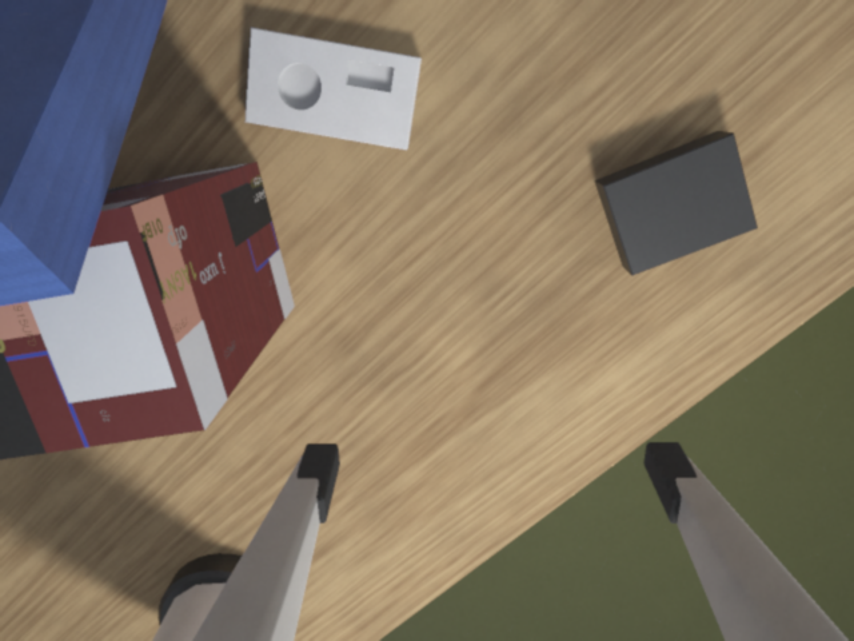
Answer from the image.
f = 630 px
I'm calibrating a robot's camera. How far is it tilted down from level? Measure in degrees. 70
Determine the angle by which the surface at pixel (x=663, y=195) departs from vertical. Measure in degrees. 90
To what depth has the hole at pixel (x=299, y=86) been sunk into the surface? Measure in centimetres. 0.7
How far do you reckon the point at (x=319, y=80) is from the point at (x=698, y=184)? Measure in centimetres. 20.1
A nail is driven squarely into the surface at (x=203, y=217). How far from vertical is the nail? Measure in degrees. 90
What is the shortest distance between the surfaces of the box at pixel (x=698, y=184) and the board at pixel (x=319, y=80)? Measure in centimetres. 10.2
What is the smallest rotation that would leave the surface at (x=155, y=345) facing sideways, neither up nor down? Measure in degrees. 90
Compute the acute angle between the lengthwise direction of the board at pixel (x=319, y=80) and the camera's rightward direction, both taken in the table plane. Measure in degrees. 9
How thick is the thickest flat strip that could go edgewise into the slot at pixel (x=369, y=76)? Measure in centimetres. 1.2
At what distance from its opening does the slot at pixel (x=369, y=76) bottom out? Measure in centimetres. 0.6
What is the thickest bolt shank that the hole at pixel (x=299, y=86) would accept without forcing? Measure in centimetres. 2.2
